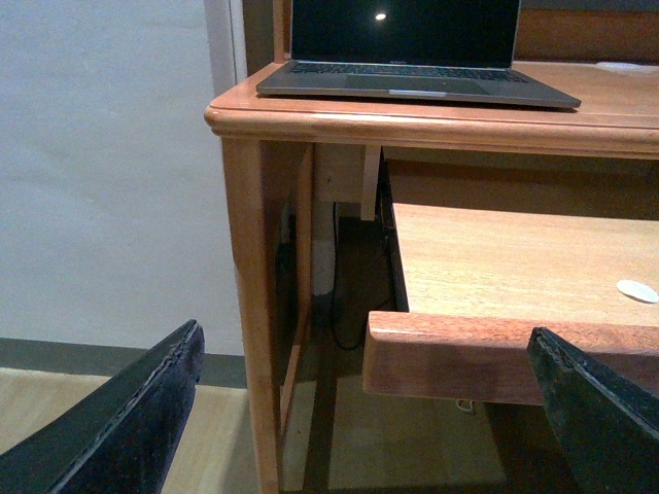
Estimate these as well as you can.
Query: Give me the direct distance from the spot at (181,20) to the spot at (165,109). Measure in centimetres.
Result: 13.2 centimetres
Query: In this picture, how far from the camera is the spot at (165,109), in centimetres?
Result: 64.2 centimetres
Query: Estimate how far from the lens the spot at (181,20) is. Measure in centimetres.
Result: 58.0 centimetres
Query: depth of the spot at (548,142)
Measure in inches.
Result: 13.3 inches
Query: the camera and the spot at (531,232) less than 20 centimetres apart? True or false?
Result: false
